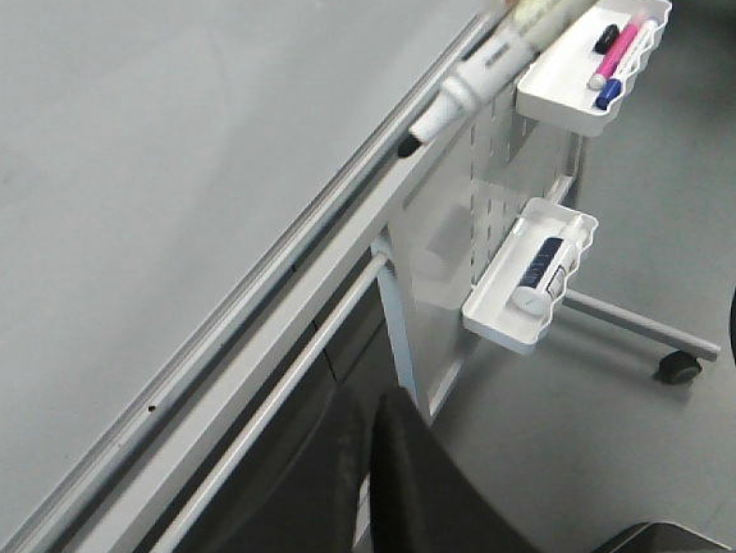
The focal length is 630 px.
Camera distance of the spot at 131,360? About 9.9 inches.
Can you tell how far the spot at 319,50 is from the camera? About 10.8 inches.
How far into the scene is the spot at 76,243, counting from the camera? About 8.1 inches.
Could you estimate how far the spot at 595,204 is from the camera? About 49.7 inches.
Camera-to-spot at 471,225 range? About 23.3 inches.
